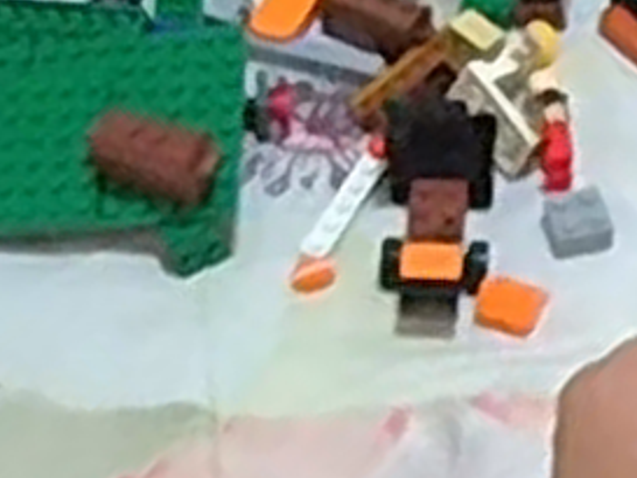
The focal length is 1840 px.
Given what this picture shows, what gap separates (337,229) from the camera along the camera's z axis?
525mm

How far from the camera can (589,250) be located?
509mm

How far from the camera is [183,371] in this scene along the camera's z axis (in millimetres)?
496

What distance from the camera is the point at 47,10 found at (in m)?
0.561

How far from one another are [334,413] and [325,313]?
37 mm

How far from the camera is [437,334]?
0.495 metres

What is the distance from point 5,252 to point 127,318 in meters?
0.041

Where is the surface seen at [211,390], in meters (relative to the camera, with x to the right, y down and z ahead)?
(-0.029, 0.041, 0.493)

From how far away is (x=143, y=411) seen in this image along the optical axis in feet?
1.609

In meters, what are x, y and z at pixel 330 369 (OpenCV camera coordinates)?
(0.003, 0.035, 0.491)

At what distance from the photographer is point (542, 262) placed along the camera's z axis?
1.677 feet

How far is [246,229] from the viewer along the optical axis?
52.8 cm

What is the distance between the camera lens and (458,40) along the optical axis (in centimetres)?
55.8

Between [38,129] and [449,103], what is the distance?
4.70 inches

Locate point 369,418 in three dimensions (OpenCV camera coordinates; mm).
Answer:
(13, 46, 475)
